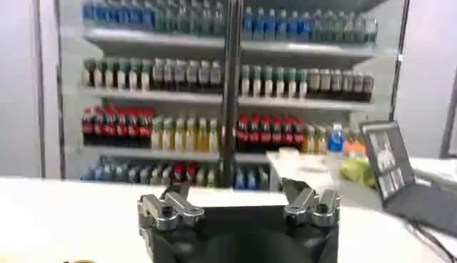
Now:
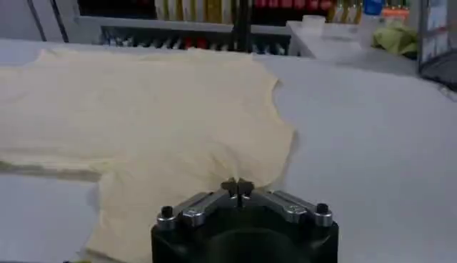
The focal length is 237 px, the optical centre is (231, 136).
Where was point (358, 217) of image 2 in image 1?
out of view
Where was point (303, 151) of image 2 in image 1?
out of view
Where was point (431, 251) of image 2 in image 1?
out of view
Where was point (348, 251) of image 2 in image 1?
out of view
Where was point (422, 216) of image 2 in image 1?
out of view
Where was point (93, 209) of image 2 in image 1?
out of view
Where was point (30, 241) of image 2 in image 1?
out of view
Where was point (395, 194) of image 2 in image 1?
out of view
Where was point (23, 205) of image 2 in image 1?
out of view
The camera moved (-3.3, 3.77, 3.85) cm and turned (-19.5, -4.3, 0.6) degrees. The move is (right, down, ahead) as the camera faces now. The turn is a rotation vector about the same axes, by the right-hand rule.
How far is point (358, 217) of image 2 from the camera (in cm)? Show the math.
Match in image 1: out of view, so can't triangulate
Estimated depth ≈ 24.2 cm
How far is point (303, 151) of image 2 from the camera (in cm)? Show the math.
Match in image 1: out of view, so can't triangulate
Estimated depth ≈ 32.7 cm
